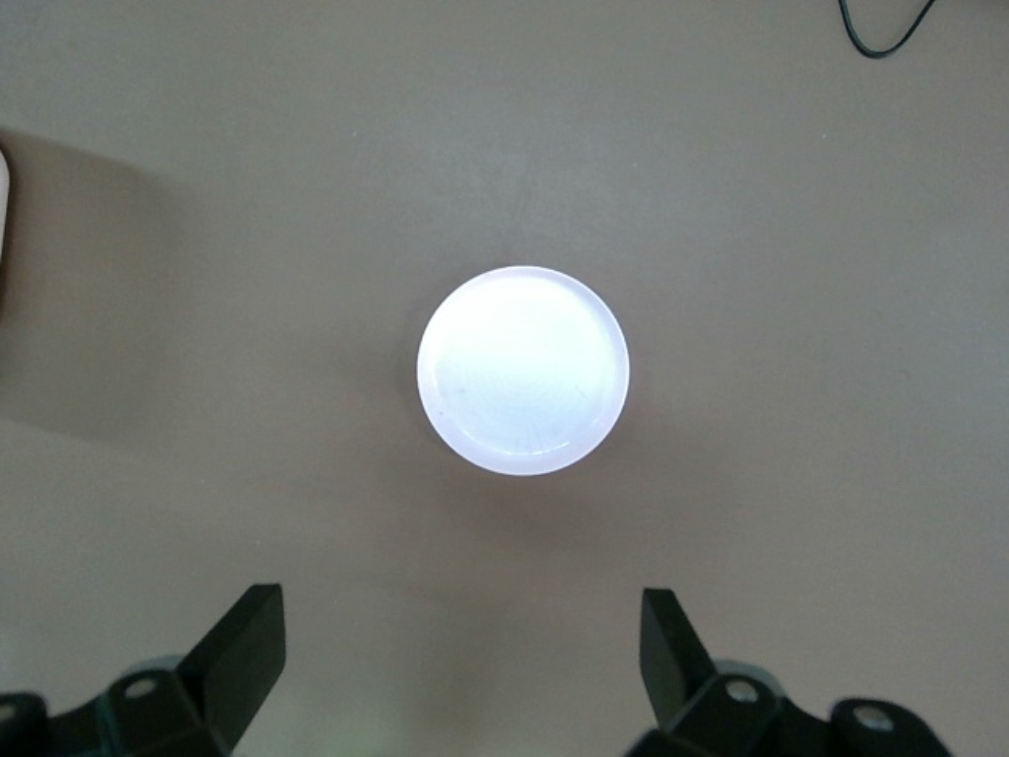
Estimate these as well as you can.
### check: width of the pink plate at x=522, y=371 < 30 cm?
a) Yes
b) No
a)

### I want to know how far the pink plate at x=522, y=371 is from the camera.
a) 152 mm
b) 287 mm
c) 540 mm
c)

